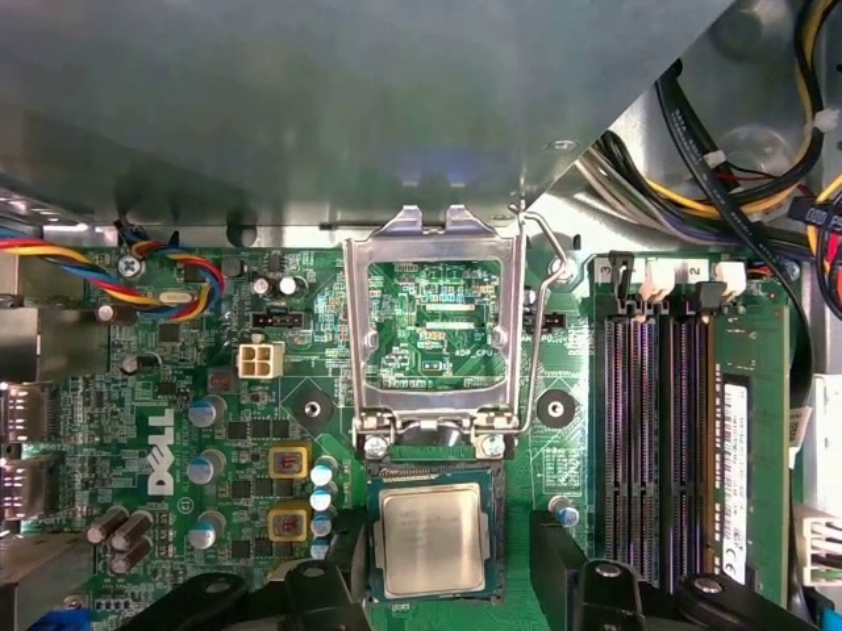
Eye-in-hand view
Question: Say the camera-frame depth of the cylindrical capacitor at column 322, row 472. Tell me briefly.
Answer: Approximately 15.2 cm.

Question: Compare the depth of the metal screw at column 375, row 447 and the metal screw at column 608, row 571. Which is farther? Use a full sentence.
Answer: The metal screw at column 375, row 447 is the more distant one.

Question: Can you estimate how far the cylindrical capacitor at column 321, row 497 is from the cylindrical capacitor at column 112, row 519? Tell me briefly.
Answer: About 6.2 cm, straight-line.

